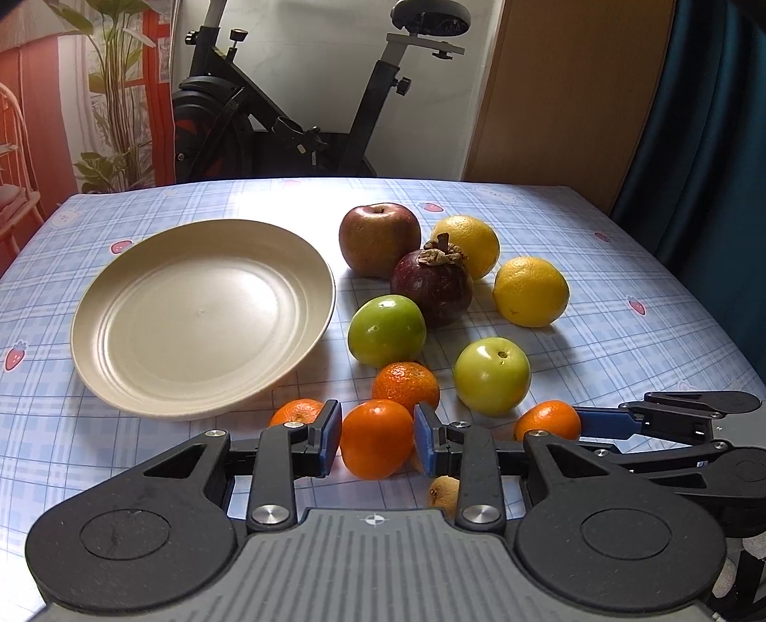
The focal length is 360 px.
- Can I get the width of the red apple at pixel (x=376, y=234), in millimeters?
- 63 millimeters
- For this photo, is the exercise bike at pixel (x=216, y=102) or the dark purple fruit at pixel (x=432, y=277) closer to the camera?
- Should be the dark purple fruit.
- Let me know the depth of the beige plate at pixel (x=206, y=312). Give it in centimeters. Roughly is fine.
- I'd say 24 centimeters.
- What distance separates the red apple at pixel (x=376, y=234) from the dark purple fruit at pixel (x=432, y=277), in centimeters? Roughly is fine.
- approx 6 centimeters
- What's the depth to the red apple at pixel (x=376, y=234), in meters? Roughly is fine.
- Around 0.26 meters.
